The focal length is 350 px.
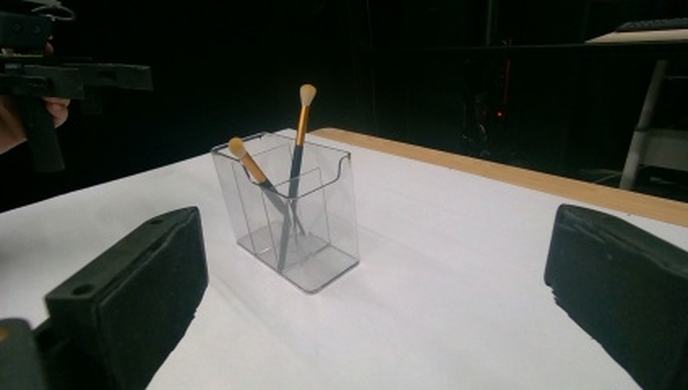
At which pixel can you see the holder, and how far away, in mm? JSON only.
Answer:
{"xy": [320, 244], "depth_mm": 273}

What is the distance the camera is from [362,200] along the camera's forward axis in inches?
16.69

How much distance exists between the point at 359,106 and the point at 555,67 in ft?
2.856

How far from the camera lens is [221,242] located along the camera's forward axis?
36.9 centimetres

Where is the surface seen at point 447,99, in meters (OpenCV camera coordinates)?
(0.473, -0.433, 1.607)

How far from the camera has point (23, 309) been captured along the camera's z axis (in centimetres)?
29.8

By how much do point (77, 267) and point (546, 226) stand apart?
46.3 cm

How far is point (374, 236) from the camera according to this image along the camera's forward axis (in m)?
0.351

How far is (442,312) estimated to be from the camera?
25.3cm

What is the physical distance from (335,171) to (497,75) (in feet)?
6.272

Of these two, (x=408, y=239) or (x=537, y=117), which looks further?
(x=537, y=117)

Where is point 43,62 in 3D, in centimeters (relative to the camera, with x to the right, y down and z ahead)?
(-27.8, -12.2, 32.4)

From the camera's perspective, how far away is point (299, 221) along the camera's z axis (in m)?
0.253

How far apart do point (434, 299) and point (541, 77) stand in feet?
5.639

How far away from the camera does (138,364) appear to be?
64 millimetres

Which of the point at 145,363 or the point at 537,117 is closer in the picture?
the point at 145,363

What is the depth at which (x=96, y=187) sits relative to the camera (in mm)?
540

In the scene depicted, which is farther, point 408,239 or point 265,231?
point 408,239
